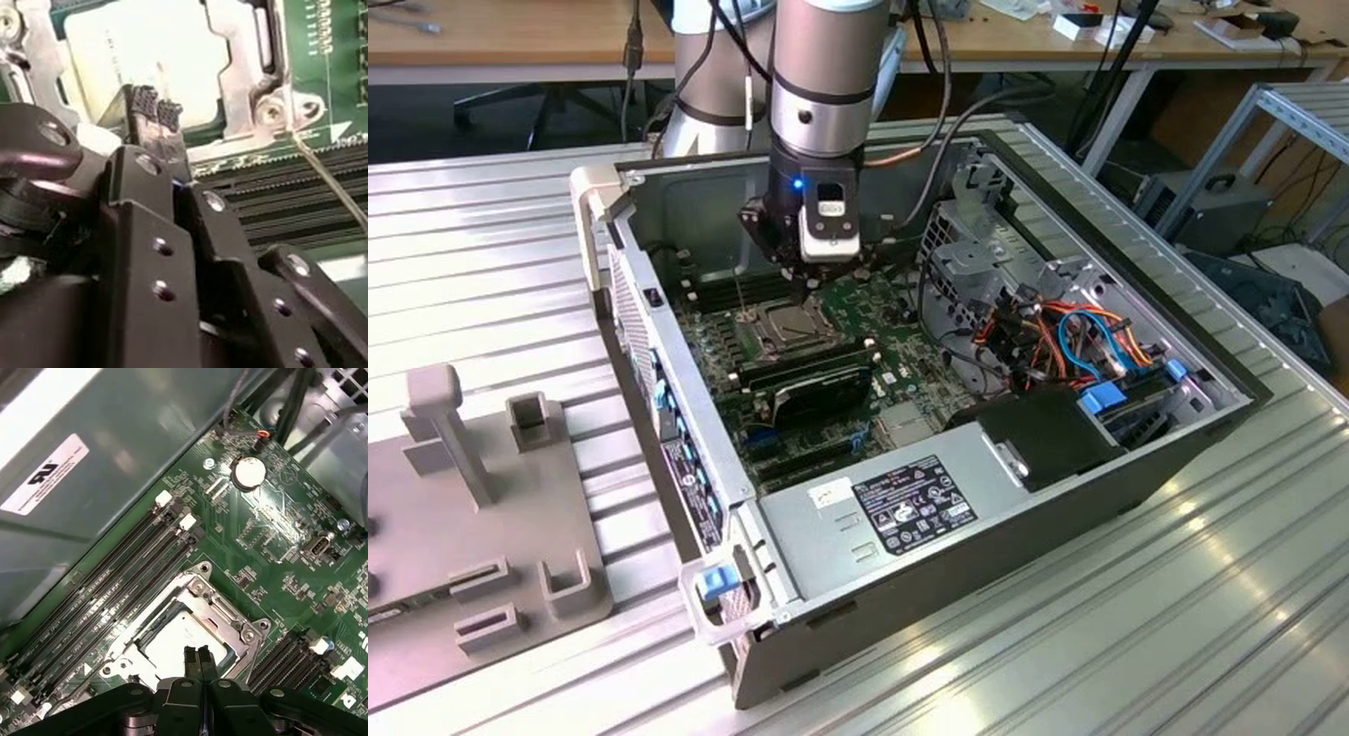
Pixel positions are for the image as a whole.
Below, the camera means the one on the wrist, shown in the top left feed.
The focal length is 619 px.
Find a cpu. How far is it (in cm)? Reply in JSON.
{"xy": [135, 40], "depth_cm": 17.7}
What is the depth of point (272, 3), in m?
0.173
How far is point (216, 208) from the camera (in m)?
0.132
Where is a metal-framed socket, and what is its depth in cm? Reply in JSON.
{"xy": [244, 12], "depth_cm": 17.2}
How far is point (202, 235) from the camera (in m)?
0.118
